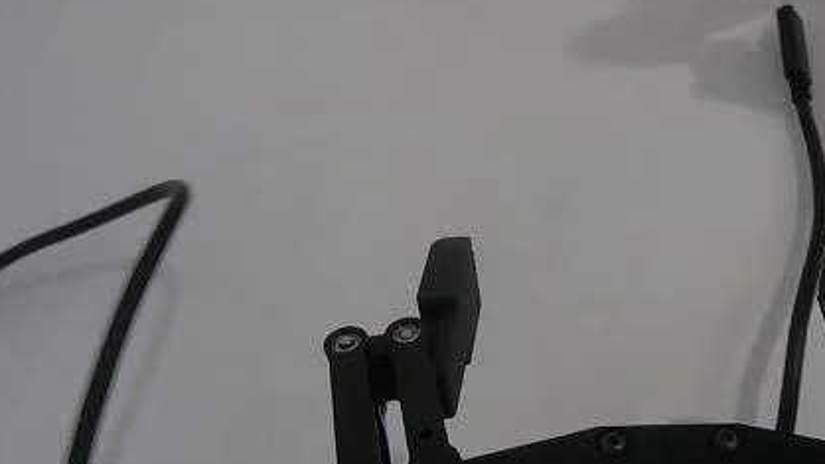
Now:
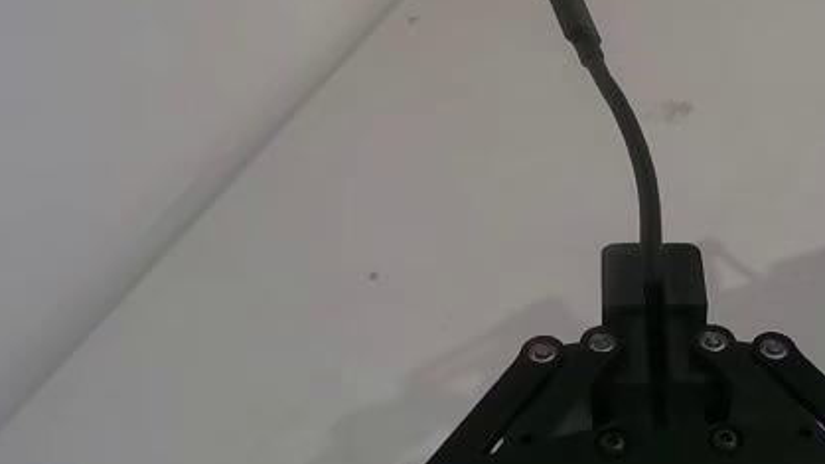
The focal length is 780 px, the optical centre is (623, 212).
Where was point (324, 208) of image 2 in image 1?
out of view
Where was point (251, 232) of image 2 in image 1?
out of view
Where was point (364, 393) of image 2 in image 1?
[393, 66]
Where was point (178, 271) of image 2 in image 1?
out of view
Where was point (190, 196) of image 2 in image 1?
out of view
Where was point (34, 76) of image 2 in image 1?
out of view
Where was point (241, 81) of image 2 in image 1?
out of view
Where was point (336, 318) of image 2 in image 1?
out of view
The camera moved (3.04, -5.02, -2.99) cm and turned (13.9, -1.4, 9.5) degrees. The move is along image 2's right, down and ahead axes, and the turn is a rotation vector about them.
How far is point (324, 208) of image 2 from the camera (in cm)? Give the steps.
In image 1: out of view, so can't triangulate
Depth by eye ≈ 48.3 cm
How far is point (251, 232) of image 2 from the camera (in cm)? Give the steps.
In image 1: out of view, so can't triangulate
Depth by eye ≈ 48.6 cm
